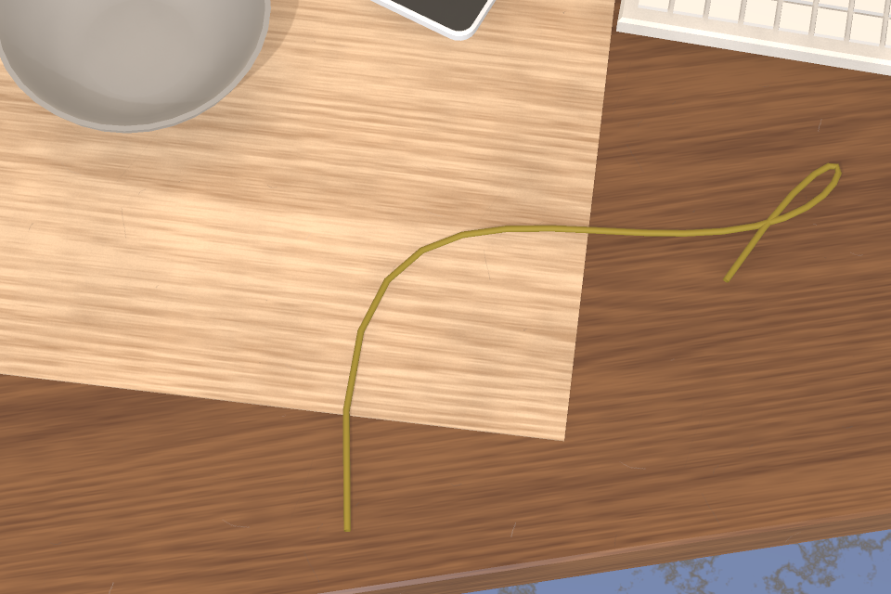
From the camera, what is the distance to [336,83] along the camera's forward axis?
1397 millimetres

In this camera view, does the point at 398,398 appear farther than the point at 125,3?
No

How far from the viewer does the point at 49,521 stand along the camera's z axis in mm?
1292

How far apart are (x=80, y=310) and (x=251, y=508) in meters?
0.141

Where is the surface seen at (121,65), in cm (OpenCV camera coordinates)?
(-17.3, -12.4, 139.7)

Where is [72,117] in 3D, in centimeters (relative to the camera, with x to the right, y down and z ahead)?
(-19.1, -9.2, 133.7)

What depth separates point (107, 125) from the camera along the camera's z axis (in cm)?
133.5

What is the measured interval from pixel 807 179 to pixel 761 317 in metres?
0.083

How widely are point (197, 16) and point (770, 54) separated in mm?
309

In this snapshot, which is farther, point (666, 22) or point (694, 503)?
point (666, 22)

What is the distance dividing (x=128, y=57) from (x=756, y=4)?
0.338 meters

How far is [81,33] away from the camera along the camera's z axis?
1.405 meters

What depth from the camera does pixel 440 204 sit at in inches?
53.82

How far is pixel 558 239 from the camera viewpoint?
135.9cm

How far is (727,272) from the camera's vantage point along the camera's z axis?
1.352 metres

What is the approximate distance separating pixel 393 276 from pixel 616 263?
0.380 feet

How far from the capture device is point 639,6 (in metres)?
1.402

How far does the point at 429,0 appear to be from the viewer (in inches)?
55.52

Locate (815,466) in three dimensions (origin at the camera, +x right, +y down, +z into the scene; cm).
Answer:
(18.5, 8.5, 130.7)
